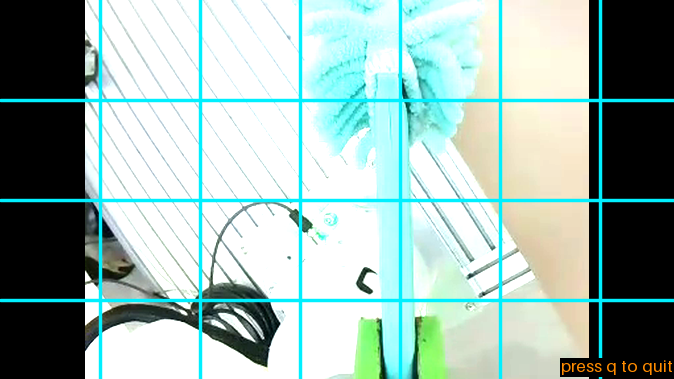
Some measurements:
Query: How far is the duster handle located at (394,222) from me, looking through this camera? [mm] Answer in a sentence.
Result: Along the camera's viewing axis, the duster handle located at (394,222) is 125 millimetres out.
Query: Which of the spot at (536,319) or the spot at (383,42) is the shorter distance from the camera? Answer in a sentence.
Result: In the depth comparison of the spot at (536,319) and the spot at (383,42), the closer one is the spot at (383,42).
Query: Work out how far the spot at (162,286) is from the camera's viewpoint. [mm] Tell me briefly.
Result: The depth of the spot at (162,286) is 675 millimetres.
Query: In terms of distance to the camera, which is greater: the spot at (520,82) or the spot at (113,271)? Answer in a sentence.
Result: Of the spot at (520,82) and the spot at (113,271), the more distant from the viewpoint is the spot at (113,271).
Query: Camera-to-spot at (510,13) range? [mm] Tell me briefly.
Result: The camera depth at the spot at (510,13) is 342 millimetres.
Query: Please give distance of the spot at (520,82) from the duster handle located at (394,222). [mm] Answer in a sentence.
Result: The 3D distance between the spot at (520,82) and the duster handle located at (394,222) comes to 280 millimetres.
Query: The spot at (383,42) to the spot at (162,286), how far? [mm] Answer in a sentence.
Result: As the crow flies, the spot at (383,42) to the spot at (162,286) is 637 millimetres.
